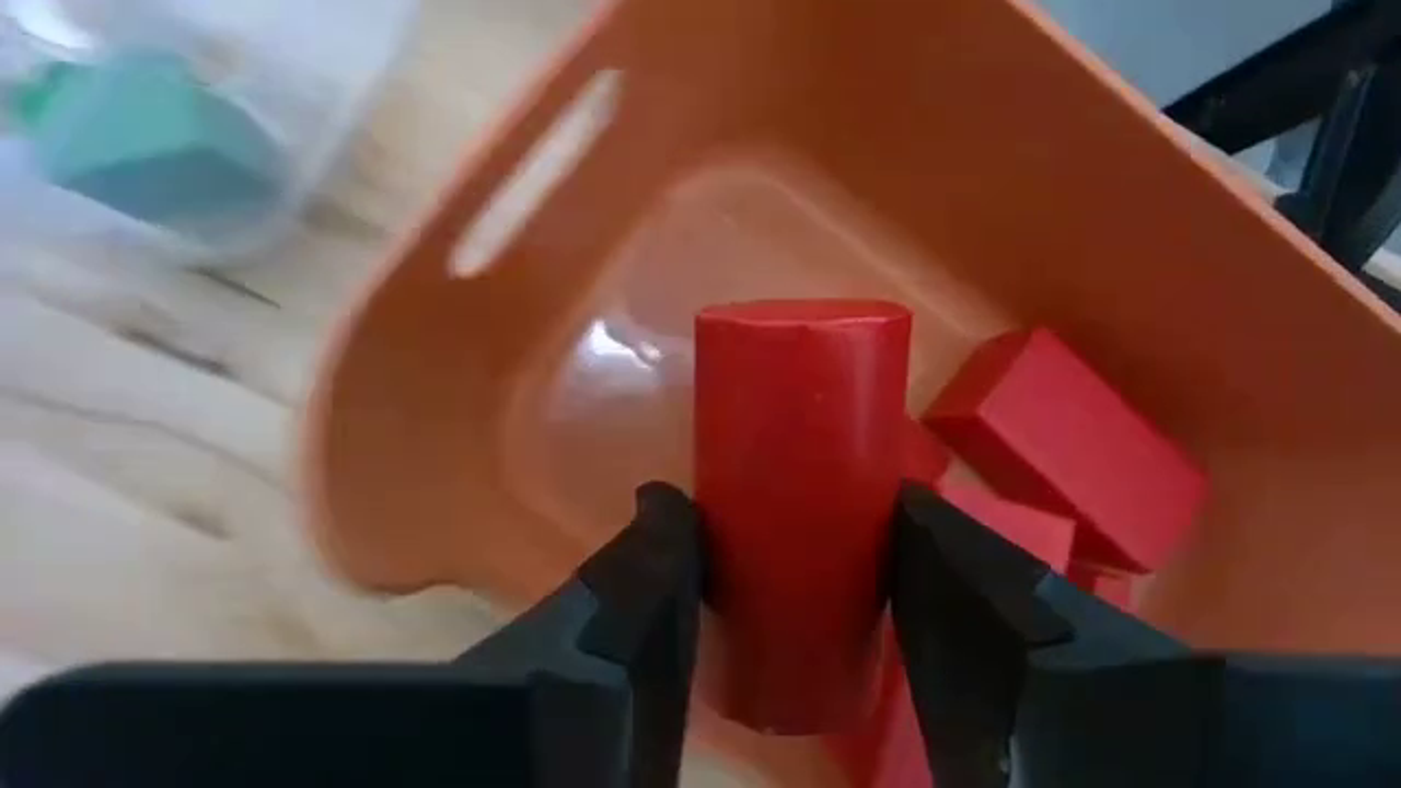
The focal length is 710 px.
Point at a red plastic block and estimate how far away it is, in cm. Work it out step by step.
Location: (1029, 416)
Endpoints: (969, 362), (1171, 546)
Span in the image = sqrt((1171 - 969)^2 + (546 - 362)^2) = 273 px
Actual span ≈ 6.9 cm
Distance from the camera = focal length * actual span / span in the image = 710 * 6.9 / 273 = 17.9 cm
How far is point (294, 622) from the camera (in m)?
0.18
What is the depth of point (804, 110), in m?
0.18
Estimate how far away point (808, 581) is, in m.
0.09
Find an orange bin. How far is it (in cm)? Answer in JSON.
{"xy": [883, 149], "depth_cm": 17.9}
